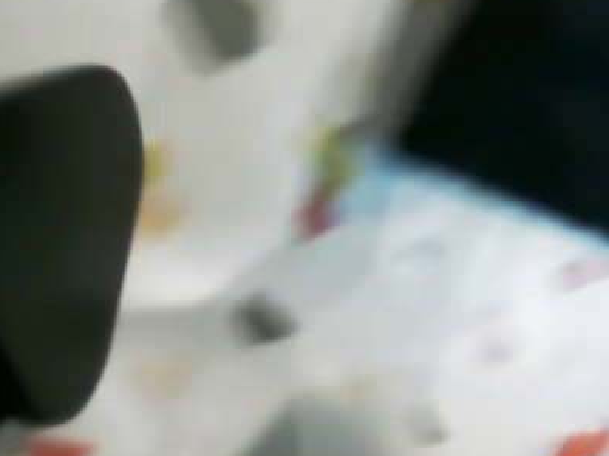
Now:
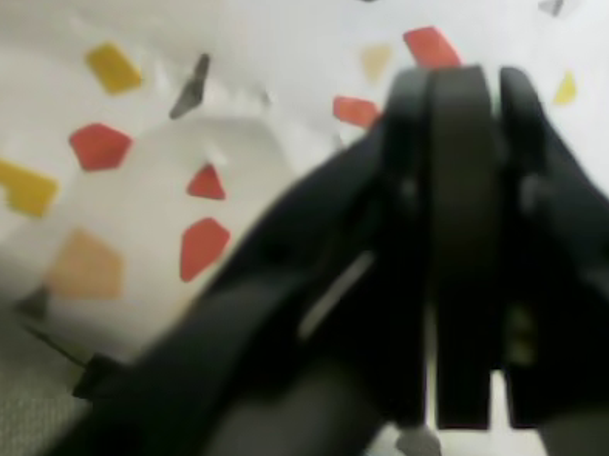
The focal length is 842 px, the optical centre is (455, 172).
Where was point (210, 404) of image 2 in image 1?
on the gripper
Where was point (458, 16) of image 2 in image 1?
out of view
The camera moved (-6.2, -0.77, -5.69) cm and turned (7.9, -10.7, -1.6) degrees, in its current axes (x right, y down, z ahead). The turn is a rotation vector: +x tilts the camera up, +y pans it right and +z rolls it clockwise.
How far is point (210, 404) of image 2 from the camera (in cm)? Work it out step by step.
Match in image 1: it moves with the camera, so can't triangulate
Estimated depth ≈ 7.0 cm
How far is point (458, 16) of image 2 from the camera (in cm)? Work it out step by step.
Match in image 1: out of view, so can't triangulate
Estimated depth ≈ 16.4 cm
